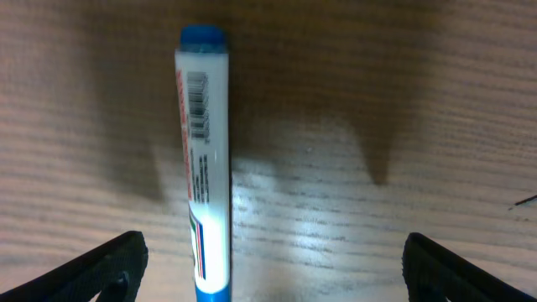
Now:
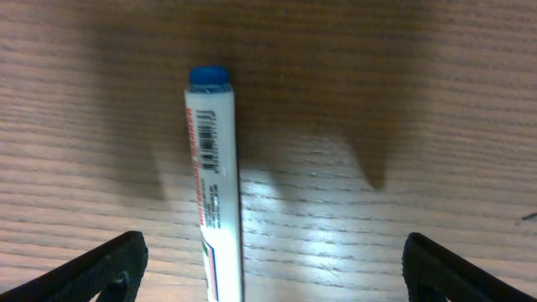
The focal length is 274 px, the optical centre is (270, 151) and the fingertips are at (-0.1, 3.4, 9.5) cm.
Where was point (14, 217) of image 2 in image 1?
out of view
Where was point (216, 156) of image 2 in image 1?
[207, 123]
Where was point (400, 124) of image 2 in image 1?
[403, 101]
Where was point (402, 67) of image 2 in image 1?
[407, 39]
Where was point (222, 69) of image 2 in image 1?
[217, 29]
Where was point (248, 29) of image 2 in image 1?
out of view
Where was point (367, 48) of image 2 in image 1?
[373, 16]
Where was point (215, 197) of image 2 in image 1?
[204, 169]
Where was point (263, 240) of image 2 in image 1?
[254, 219]
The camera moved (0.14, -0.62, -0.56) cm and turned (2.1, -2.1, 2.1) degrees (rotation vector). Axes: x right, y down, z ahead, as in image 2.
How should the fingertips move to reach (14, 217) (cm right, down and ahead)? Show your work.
Same point in image 1: out of view, so can't triangulate
Estimated depth ≈ 11.7 cm
Right of the camera ≈ -11.1 cm
Down from the camera ≈ 2.9 cm
Offset = (right, down, depth) - fingertips = (-11.1, 2.9, 11.7) - (-0.1, 3.4, 9.5) = (-11.0, -0.5, 2.2) cm
Would the fingertips close on that exact spot? no
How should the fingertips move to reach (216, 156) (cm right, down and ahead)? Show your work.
Same point in image 1: (207, 123)
Lens distortion: small
Without the rotation = (207, 123) rotated by (-2.1, 2.1, -2.1) degrees = (217, 135)
Parallax in y = 135 - 156 = -21 px
Pixels from centre = 135 - 151 = -16 px
Depth = (focal length × move down - pixels from centre × move ahead) / parallax = (274 × (-0.62) - (-16) × (-0.56)) / (-21) = (-169.88 - 8.96) / (-21) = -178.84 / (-21) = 8.5 cm
Right of the camera = (x - centre x) × depth / focal length = (216 - 270) × 8.5 / 274 = -1.7 cm
Down from the camera = (y - centre y) × depth / focal length = (156 - 151) × 8.5 / 274 = 0.2 cm
Offset = (right, down, depth) - fingertips = (-1.7, 0.2, 8.5) - (-0.1, 3.4, 9.5) = (-1.6, -3.2, -1.0) cm
Would the fingertips close on that exact spot? no
